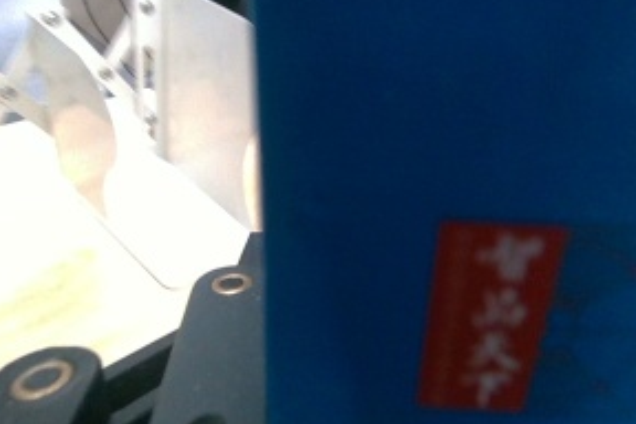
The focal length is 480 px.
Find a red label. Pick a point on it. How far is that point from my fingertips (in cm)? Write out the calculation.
Where the fingertips would meet: pixel (384, 210), depth ≈ 11.4 cm
Red label: pixel (500, 261), depth ≈ 4.8 cm
Forward = object depth - fingertip depth = 4.8 - 11.4 = -6.6 cm
Right of the fingertips ≈ 0.6 cm
Down from the fingertips ≈ 0.1 cm
Total distance = √(forward² + right² + down²) = √((-6.6)² + 0.6² + 0.1²) = 6.6 cm
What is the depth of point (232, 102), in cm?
35.8
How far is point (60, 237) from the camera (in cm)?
35.9
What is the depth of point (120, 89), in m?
0.387
